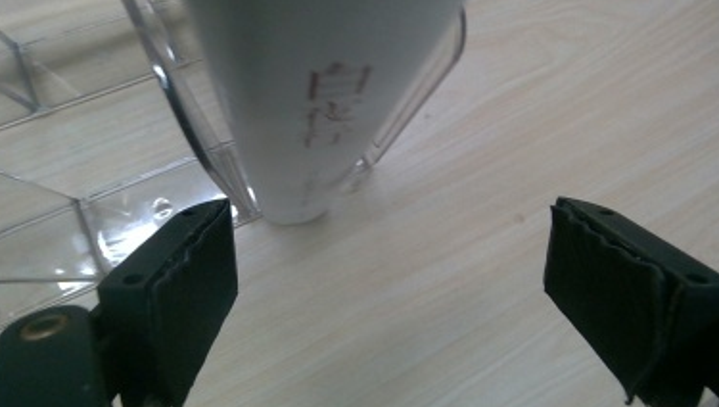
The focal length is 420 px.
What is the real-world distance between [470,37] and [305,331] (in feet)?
0.689

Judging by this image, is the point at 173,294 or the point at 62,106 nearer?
the point at 173,294

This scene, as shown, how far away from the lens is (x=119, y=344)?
0.208 feet

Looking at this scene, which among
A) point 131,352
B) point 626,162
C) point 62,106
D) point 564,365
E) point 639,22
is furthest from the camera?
point 639,22

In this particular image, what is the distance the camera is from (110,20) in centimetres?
23.4

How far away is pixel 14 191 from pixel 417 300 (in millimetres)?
223

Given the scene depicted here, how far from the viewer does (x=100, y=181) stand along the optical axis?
21.9cm

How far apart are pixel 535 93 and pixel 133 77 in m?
0.247

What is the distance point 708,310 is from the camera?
6.5 centimetres

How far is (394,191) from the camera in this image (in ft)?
0.806

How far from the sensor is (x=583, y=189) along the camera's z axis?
0.874ft

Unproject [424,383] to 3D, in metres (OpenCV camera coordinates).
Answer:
(0.036, 0.099, 0.231)

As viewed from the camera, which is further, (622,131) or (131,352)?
(622,131)

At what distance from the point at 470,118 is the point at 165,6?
0.644ft

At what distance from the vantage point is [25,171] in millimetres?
213

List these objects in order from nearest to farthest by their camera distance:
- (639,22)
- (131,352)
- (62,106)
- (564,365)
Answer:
(131,352)
(62,106)
(564,365)
(639,22)

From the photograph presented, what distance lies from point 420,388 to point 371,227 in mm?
93

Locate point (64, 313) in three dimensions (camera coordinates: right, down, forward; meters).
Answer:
(-0.045, 0.017, 0.061)

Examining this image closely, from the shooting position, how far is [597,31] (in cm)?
28.8

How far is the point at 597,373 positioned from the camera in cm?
24.9

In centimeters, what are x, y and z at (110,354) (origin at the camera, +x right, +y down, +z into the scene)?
(-3.8, 2.3, 6.3)

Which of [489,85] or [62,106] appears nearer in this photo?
[62,106]
